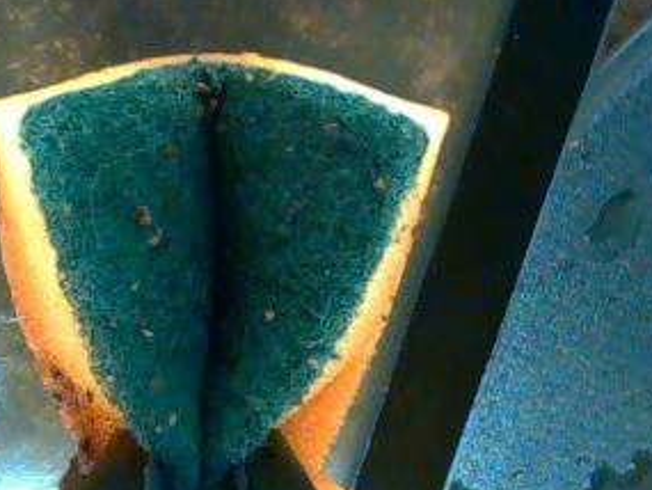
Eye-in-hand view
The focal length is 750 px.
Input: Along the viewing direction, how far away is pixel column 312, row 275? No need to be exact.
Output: approx. 0.09 m
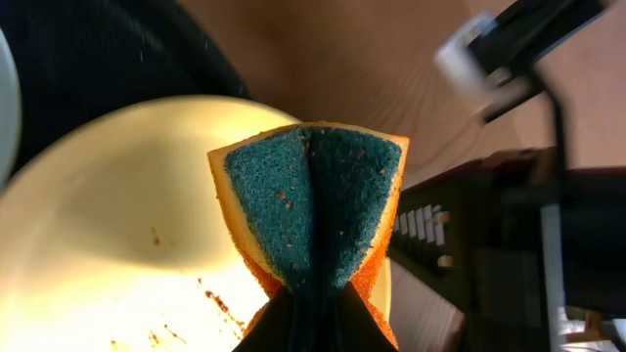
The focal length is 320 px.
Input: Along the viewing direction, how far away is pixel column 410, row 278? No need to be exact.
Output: approx. 0.31 m
